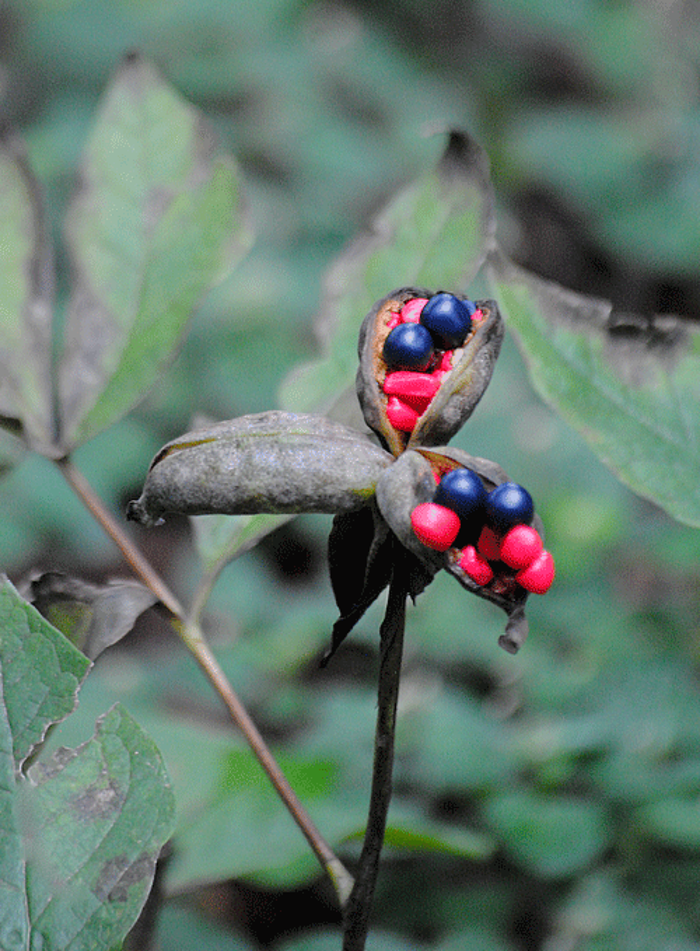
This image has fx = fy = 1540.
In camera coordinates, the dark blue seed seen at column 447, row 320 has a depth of 8 inches.
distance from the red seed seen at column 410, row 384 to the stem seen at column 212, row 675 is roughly 2 inches
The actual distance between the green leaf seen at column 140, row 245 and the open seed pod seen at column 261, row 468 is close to 4 inches.
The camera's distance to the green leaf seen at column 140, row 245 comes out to 11 inches.
